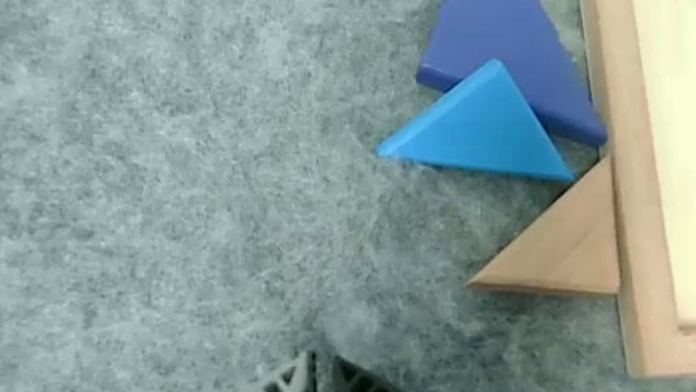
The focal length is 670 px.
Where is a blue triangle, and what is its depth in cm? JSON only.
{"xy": [482, 125], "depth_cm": 15.3}
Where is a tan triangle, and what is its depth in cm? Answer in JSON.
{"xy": [564, 245], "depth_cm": 15.3}
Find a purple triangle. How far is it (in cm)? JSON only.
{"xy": [504, 23], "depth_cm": 16.3}
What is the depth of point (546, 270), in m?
0.151
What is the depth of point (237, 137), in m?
0.154
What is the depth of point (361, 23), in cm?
16.2
